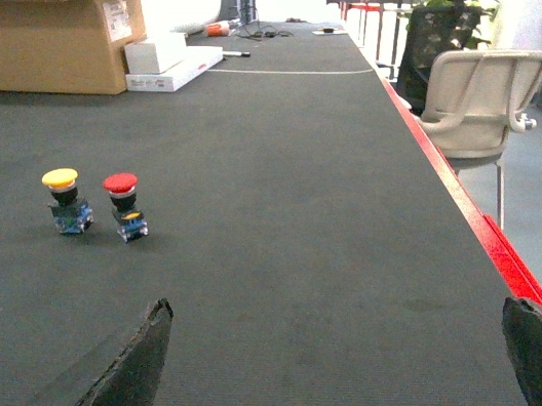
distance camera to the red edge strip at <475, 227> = 0.544m
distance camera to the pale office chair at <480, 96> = 1.507m
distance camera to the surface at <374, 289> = 0.432m
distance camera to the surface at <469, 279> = 0.443m
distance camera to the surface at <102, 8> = 1.081m
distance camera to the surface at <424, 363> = 0.344m
